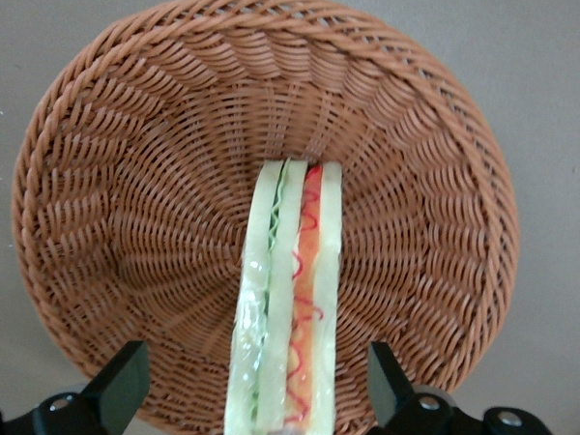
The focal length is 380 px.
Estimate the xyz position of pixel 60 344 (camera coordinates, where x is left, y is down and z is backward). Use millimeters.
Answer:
(153, 85, -246)

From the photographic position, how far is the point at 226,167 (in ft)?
0.80

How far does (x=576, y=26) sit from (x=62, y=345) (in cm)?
37.2

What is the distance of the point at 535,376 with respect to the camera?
291mm

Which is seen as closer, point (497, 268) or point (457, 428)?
point (457, 428)

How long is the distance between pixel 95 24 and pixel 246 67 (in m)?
0.10

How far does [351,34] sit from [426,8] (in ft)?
0.24

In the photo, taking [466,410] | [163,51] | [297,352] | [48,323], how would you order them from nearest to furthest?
[297,352], [163,51], [48,323], [466,410]

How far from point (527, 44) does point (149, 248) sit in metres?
0.27

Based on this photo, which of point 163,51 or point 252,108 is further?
point 252,108

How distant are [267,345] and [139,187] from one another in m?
0.14

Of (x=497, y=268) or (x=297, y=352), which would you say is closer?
(x=297, y=352)

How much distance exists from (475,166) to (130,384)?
0.599 feet

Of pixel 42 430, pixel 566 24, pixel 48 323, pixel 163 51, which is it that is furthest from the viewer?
pixel 48 323

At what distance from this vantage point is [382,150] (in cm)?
23.4

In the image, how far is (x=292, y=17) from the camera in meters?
0.18

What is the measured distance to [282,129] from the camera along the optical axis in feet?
0.76

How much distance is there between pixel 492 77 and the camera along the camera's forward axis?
227 millimetres

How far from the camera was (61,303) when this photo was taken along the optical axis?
0.24 metres

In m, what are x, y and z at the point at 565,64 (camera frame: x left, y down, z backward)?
(-0.163, -0.090, -0.223)

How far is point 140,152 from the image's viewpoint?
244 mm

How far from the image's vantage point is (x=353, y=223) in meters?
0.25

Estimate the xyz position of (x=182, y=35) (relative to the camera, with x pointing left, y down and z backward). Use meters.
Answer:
(0.054, -0.091, -0.189)
